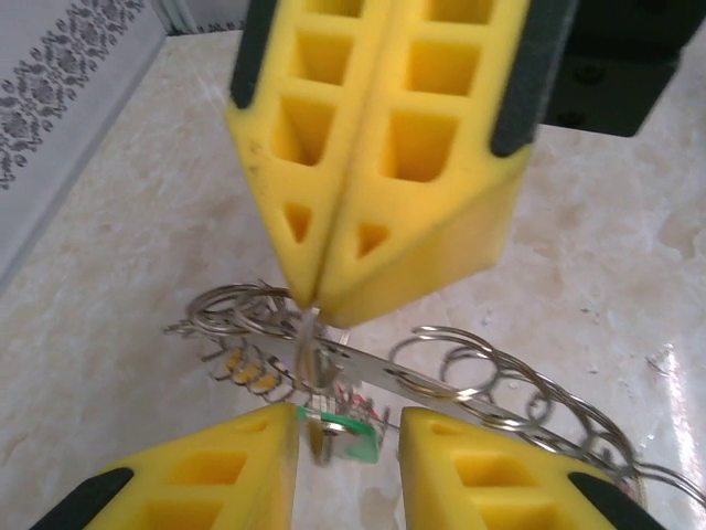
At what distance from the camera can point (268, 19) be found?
7.3 cm

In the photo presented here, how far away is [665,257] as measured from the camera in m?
0.33

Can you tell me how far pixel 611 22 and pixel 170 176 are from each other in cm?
48.7

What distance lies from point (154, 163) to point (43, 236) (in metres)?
0.15

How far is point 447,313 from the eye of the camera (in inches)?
13.47

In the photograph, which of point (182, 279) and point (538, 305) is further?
point (182, 279)

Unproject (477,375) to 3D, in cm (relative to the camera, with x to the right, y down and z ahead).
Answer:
(9.5, 7.7, 31.3)

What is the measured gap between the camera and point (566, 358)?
1.003ft

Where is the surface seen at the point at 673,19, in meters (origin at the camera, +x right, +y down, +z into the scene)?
(0.066, -0.050, 0.087)

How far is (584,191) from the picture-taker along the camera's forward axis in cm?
37.5

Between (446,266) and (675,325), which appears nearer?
(446,266)

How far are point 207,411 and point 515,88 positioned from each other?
1.111 feet

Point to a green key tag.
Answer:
(355,438)

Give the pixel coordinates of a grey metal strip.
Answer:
(442, 387)

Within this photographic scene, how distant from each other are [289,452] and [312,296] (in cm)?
3.5

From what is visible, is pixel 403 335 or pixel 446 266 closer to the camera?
pixel 446 266

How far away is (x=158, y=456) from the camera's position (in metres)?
0.07

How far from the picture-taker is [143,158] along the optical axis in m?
0.53

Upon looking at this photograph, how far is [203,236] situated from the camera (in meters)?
0.44
